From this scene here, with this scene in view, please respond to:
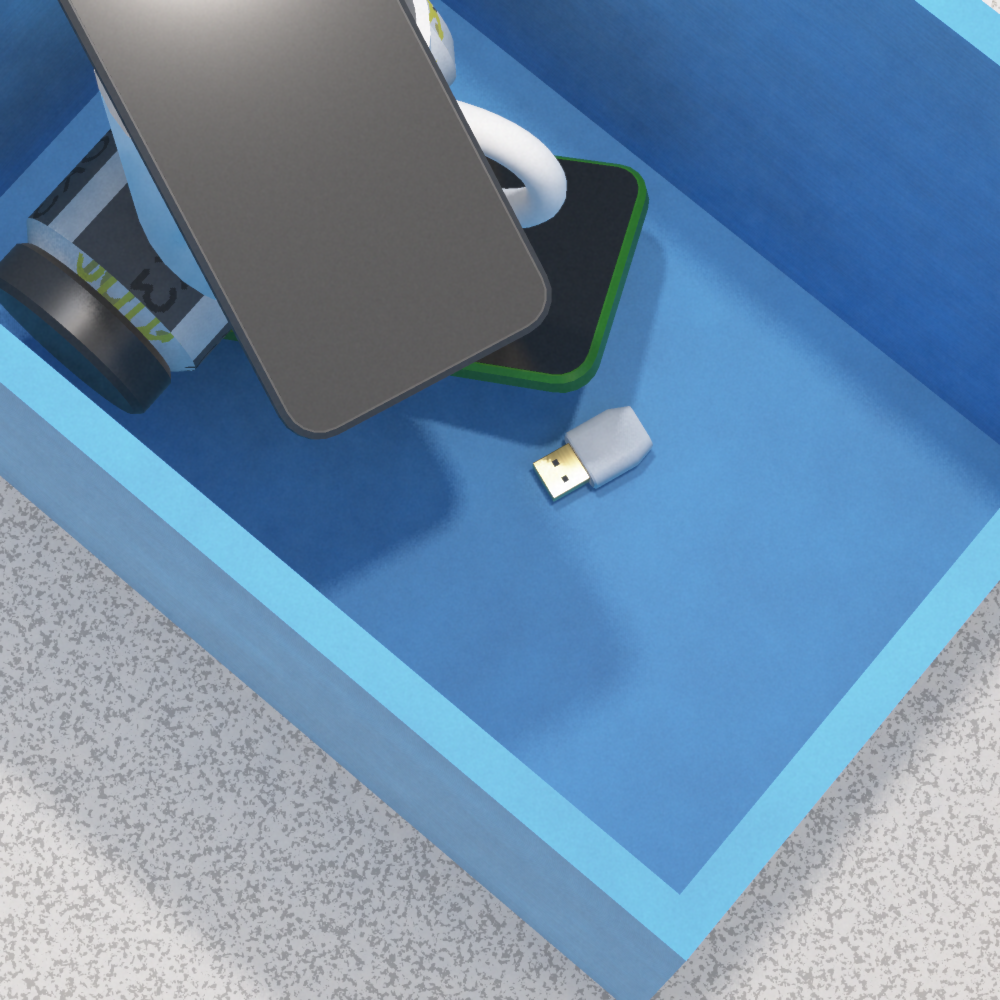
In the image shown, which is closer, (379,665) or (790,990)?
(379,665)

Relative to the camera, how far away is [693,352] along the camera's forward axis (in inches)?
32.86

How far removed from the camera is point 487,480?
32.53 inches

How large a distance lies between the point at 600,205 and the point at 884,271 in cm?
8.1

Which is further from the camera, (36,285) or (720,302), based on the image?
(720,302)

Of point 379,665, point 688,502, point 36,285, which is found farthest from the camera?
point 688,502

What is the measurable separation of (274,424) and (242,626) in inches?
6.46

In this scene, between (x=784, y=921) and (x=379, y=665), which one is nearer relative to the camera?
(x=379, y=665)

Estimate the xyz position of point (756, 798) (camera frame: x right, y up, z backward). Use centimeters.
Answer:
(7.1, -8.3, -80.6)

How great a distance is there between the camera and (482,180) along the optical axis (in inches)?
26.39

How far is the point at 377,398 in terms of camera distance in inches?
26.24

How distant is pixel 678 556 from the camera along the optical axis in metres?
0.821

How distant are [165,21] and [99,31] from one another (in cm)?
1.5

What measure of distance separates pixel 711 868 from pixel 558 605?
0.782 ft

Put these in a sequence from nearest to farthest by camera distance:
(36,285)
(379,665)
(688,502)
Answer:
1. (379,665)
2. (36,285)
3. (688,502)

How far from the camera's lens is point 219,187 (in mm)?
660

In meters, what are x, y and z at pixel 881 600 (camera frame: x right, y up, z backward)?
(0.108, -0.028, -0.819)

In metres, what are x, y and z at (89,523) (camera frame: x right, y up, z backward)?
(-0.105, -0.006, -0.744)

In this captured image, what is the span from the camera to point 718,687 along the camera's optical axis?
813 millimetres

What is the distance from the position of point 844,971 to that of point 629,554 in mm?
130

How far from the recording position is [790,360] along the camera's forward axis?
834 mm

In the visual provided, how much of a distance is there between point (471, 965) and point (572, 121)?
0.808ft

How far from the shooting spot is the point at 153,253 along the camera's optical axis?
757 mm
